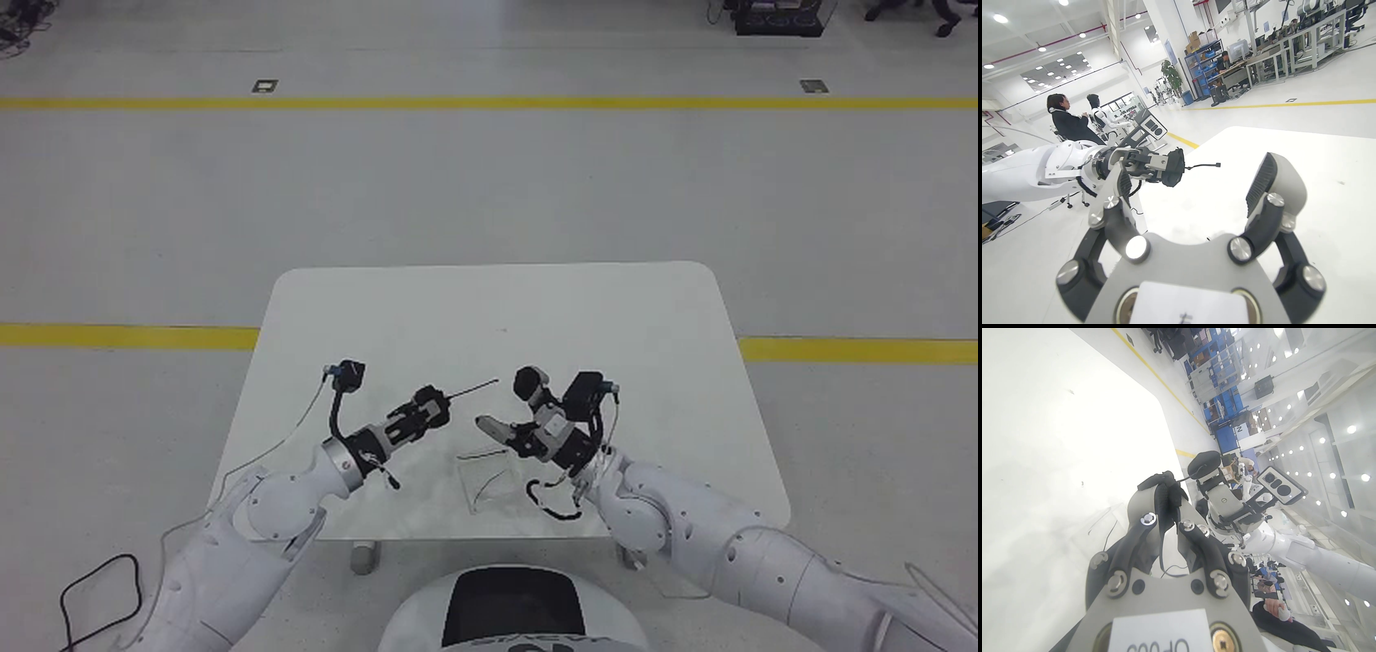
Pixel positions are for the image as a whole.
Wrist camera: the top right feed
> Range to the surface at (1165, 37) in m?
4.56 m
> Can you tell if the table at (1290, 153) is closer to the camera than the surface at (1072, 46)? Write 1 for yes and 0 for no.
1
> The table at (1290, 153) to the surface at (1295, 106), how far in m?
2.22 m
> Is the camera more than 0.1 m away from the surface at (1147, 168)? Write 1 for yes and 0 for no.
1
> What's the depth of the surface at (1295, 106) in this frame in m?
2.08 m
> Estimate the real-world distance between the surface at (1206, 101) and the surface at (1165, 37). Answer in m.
2.52 m
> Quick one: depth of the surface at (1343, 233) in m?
0.23 m
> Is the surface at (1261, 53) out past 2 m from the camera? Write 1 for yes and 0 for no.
1
